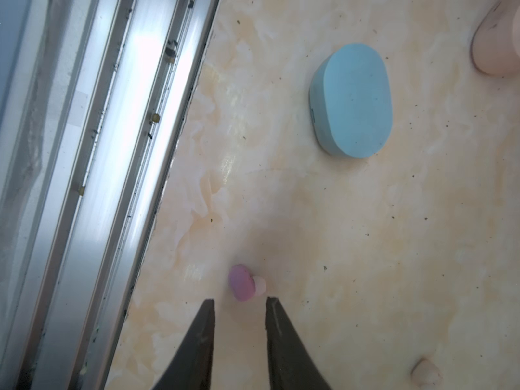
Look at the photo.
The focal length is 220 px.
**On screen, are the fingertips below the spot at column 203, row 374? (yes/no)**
No.

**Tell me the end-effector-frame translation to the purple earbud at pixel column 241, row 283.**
Move the gripper 0.1in right, 1.0in down and 1.4in forward.

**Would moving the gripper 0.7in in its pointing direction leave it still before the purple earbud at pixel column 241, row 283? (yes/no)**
Yes

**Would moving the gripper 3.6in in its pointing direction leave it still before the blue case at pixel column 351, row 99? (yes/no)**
No

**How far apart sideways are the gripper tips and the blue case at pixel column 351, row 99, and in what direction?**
From here, 2.4in right.

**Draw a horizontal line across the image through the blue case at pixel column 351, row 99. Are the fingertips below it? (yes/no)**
Yes.

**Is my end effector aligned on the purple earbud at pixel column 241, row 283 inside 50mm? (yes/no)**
Yes

